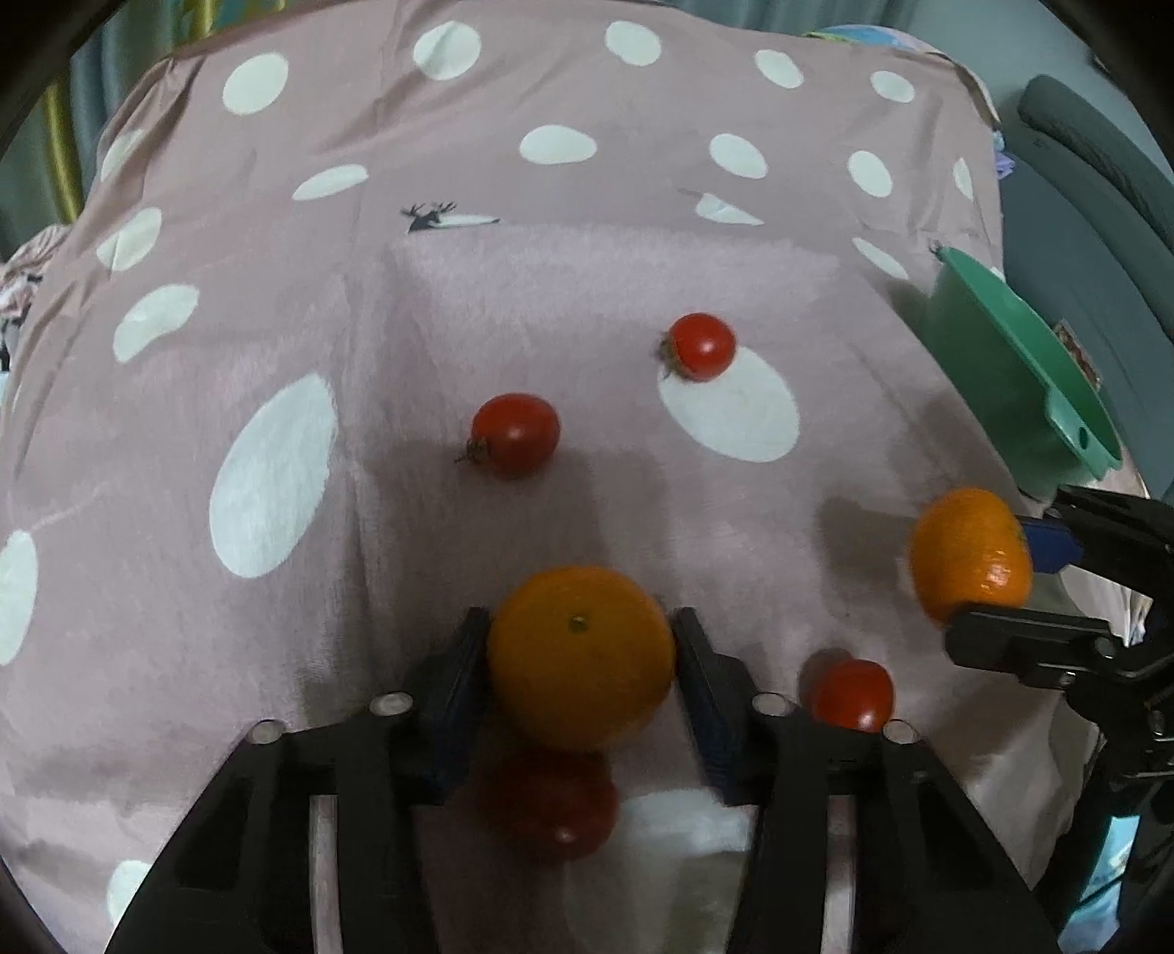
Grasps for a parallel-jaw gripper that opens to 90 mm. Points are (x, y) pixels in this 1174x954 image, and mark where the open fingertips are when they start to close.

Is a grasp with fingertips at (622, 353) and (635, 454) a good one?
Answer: No

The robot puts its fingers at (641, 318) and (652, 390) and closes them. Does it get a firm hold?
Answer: No

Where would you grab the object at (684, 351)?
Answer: [[627, 349], [757, 366]]

